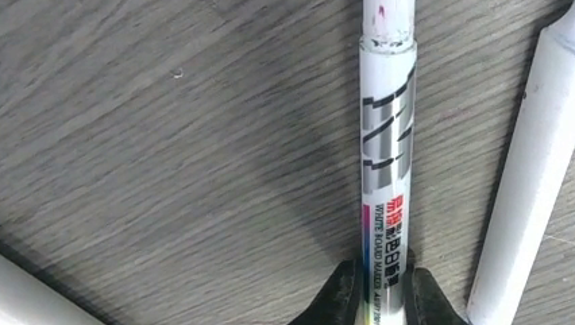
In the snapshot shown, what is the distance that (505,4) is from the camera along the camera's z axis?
3.93 inches

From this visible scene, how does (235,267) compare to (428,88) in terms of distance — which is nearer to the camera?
(428,88)

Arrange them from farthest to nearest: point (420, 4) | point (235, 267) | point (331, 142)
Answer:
point (235, 267) > point (331, 142) > point (420, 4)

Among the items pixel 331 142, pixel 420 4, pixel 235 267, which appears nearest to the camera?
pixel 420 4

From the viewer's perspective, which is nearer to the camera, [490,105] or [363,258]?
[490,105]

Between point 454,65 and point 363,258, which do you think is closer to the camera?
point 454,65

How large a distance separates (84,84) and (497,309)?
108 mm

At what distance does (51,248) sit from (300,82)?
7.6 centimetres

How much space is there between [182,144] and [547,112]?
72mm

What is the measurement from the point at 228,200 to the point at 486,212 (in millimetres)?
60

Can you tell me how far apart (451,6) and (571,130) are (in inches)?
1.32

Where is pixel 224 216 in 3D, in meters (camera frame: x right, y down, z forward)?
(-0.014, 0.013, 0.138)

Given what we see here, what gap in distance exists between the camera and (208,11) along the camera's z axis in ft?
0.345

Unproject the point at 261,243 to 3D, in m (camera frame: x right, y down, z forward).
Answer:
(-0.006, 0.020, 0.144)

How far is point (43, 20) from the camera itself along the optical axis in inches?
4.27

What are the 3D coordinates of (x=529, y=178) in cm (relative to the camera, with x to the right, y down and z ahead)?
(5.0, 0.3, 11.5)

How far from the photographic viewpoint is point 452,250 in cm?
14.2

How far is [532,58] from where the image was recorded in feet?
0.348

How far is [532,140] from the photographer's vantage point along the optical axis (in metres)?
0.110

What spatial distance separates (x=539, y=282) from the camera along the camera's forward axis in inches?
5.91

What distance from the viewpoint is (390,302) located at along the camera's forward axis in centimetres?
13.8

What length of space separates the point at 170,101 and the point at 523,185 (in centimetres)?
7.3

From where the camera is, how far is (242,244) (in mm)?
144
